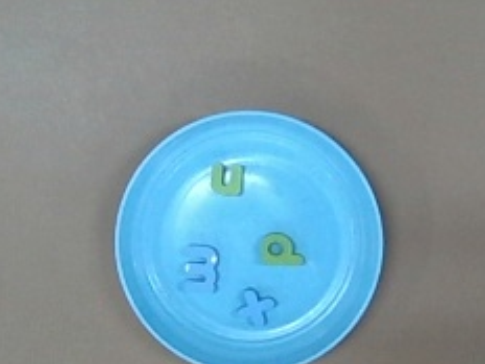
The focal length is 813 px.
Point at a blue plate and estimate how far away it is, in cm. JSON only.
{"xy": [327, 312], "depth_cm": 62.7}
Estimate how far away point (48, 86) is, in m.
0.612
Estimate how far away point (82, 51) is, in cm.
60.9
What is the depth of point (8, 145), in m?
0.618
